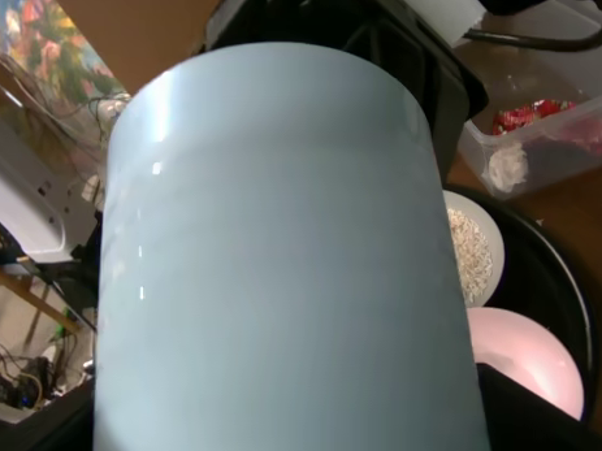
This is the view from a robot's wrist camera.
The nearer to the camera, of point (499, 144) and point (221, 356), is point (221, 356).
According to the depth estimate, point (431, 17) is nineteen centimetres from the camera.
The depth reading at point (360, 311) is seven centimetres.
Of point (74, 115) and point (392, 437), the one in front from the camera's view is point (392, 437).
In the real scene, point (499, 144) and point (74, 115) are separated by two hundred seventy centimetres, point to point.
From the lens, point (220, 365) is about six centimetres away.
